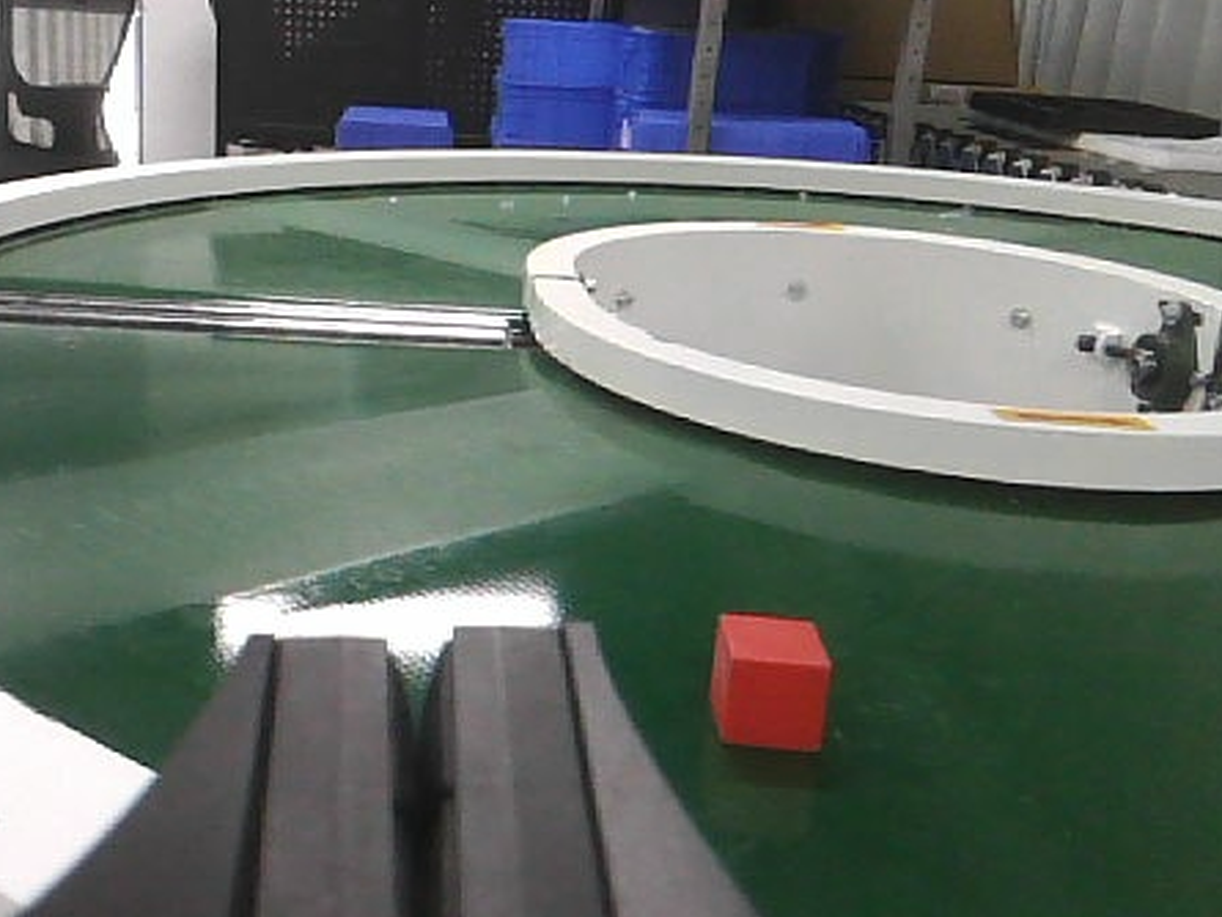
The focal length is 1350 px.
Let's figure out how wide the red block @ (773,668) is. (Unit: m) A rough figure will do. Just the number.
0.04

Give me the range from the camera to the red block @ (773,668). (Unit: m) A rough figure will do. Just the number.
0.48

